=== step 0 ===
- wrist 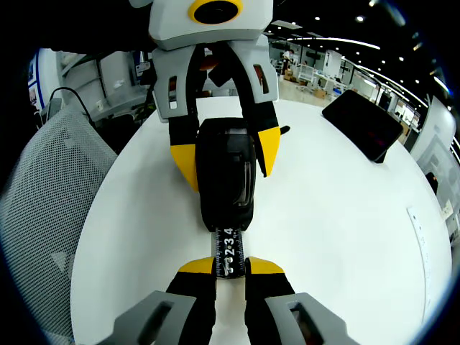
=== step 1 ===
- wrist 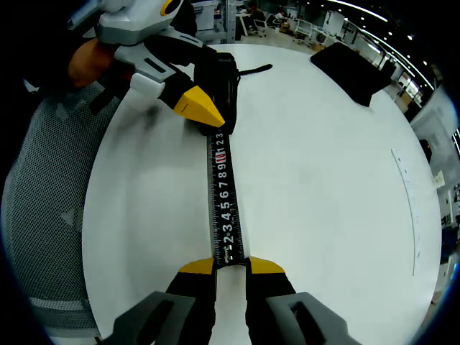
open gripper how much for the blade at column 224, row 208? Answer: about 2.4 cm
